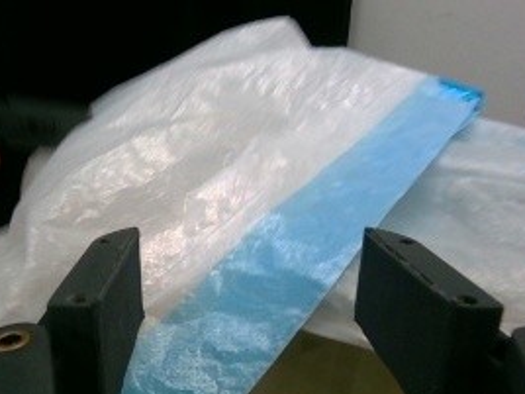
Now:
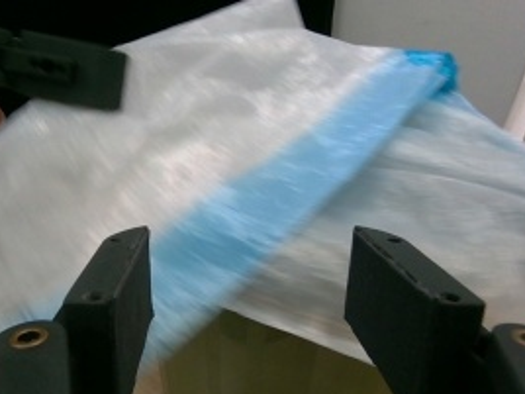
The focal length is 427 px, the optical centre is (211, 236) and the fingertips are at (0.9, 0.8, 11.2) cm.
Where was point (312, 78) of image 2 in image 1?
[340, 98]
